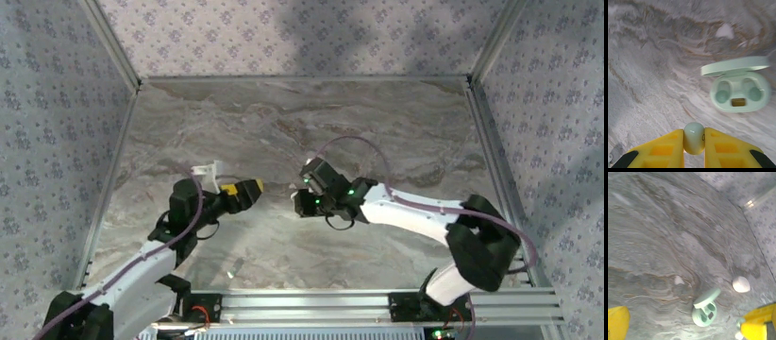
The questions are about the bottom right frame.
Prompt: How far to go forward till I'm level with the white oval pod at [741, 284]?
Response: 24 cm.

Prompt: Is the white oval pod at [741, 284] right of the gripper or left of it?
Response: Right.

